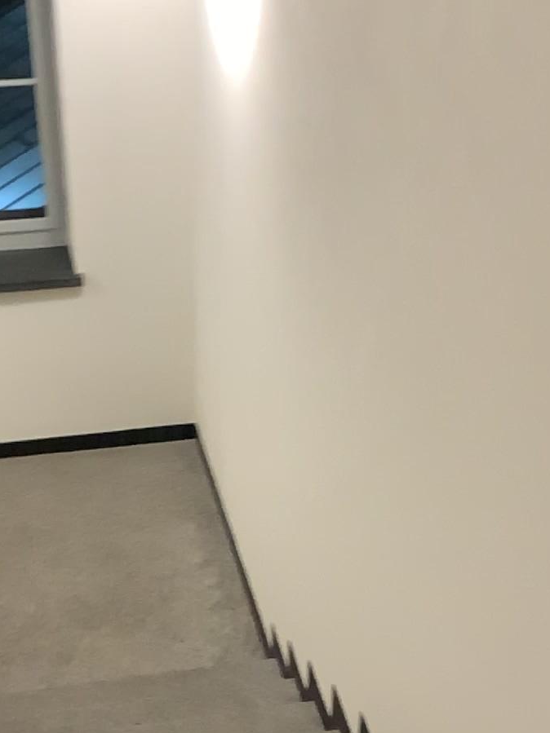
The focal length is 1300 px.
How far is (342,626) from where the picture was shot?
151 inches

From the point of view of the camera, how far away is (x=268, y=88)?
4.16m

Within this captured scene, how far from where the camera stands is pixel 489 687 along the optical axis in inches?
106

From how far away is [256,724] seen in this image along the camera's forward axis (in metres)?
4.18

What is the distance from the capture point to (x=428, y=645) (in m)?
3.06

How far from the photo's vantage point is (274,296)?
4302 mm

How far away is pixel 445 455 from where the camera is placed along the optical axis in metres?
2.82

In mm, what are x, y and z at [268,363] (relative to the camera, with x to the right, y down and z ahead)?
(-22, -9, 4475)

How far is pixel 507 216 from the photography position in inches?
93.4

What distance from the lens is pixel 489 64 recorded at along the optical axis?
2.38m
